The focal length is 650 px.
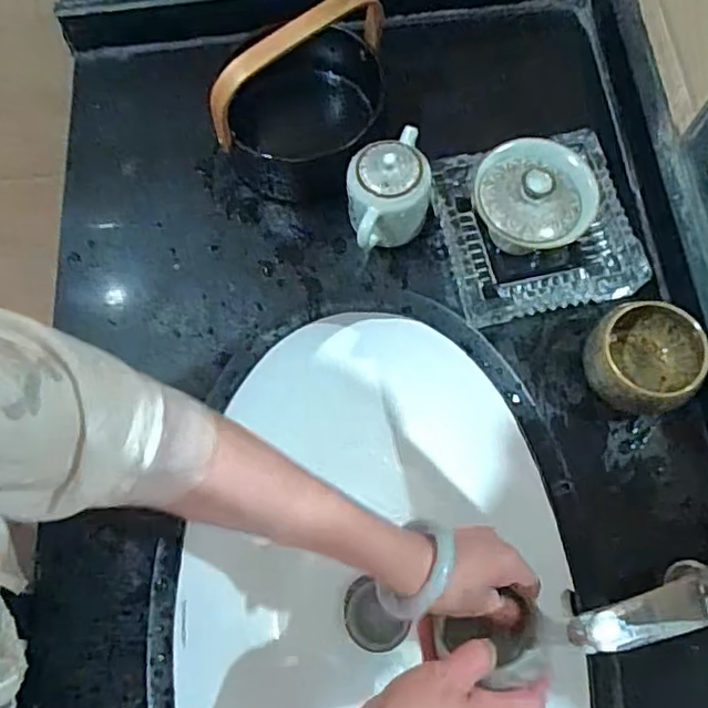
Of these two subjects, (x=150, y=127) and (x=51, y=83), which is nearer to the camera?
(x=150, y=127)

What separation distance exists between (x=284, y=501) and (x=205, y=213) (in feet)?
1.02

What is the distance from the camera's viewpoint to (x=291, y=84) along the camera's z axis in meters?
0.63

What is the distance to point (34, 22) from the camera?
0.64 meters

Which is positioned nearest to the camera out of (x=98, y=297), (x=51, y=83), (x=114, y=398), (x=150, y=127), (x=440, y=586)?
(x=114, y=398)

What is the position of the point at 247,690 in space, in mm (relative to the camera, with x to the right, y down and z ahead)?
(-96, 304, 593)

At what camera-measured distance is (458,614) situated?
1.527ft

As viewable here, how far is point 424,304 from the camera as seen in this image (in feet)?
1.85

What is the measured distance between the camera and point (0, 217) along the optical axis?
3.011 feet

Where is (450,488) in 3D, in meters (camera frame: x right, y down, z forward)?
(0.096, 0.134, 0.656)

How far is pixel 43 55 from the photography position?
0.69 m

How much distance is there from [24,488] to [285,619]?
1.133 feet

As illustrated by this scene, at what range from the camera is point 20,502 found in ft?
1.14

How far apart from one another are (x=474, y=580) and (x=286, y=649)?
23.9cm

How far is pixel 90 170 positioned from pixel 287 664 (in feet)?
1.64

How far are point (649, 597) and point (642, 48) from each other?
0.46m

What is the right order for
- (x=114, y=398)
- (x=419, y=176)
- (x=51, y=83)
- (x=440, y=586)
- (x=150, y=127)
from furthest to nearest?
1. (x=51, y=83)
2. (x=150, y=127)
3. (x=419, y=176)
4. (x=440, y=586)
5. (x=114, y=398)

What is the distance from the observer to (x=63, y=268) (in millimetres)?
581

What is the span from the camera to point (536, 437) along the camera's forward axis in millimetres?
535

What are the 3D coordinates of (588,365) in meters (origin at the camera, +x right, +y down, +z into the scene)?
(0.181, 0.008, 0.507)

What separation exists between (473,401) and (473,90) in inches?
12.69

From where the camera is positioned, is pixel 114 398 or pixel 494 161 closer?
pixel 114 398

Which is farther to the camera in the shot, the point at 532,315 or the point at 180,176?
the point at 180,176
